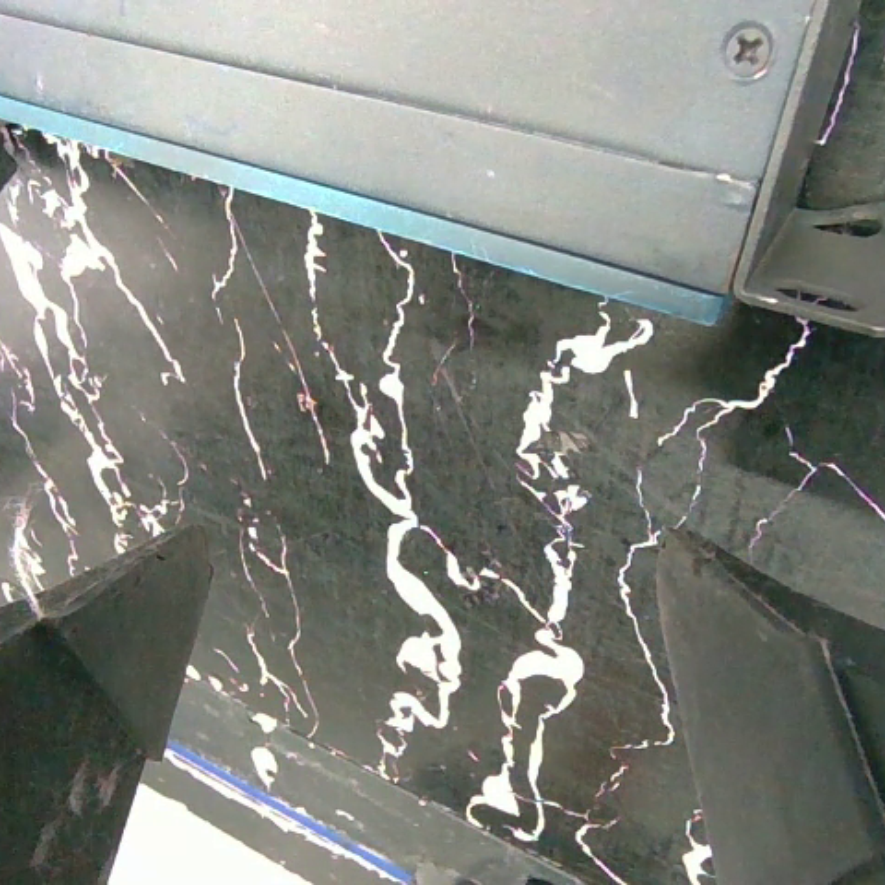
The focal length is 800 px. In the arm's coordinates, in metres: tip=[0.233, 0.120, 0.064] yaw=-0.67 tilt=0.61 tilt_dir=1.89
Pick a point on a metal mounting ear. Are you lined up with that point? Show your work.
Metal mounting ear: pixel (828, 268)
Spot straight below the gripper: (543, 424)
Error right in the picture ≈ 0.055 m
Error up in the picture ≈ 0.056 m
Picture right, in the arm's axes = (cos(yaw), sin(yaw)) = (cos(-0.67), sin(-0.67)) = (0.784, -0.621)
Picture up, in the arm's axes = (-sin(yaw), cos(yaw)) = (0.621, 0.784)
Move = error right · picture right + error up · picture up = 0.055 · (0.784, -0.621) + 0.056 · (0.621, 0.784) = (0.078, 0.010) m
Goal = tip + move = (0.233, 0.120) + (0.078, 0.010) = (0.311, 0.130) m
Length of the move = √(0.078² + 0.010²) = 0.079 m
Lined up (within 0.02 m)? 0.079 ≥ 0.02, so no
